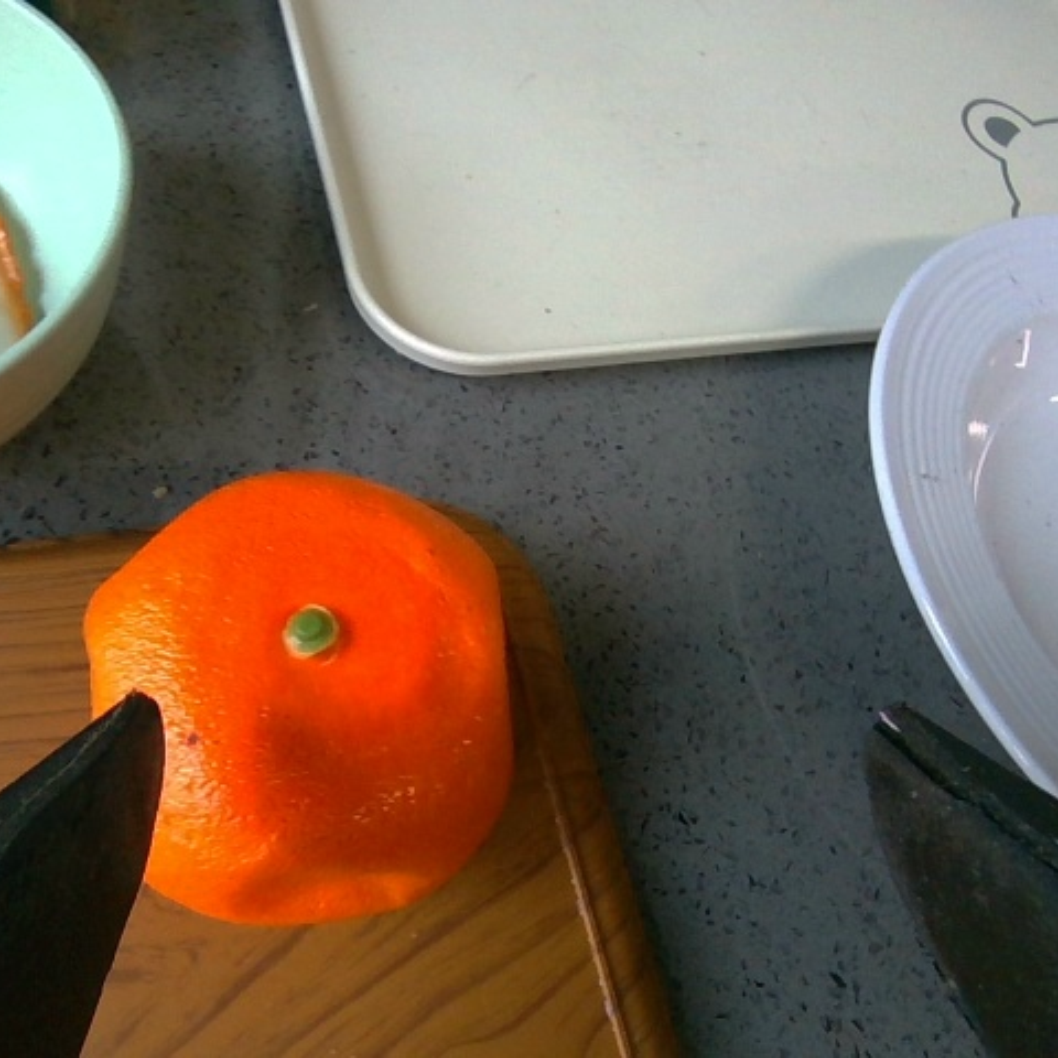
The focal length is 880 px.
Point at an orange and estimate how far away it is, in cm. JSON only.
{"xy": [311, 633], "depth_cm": 12.4}
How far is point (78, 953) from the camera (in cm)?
8.3
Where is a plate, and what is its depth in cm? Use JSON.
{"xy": [1001, 391], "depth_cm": 24.8}
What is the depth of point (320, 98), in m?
0.265
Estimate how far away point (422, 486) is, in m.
0.218
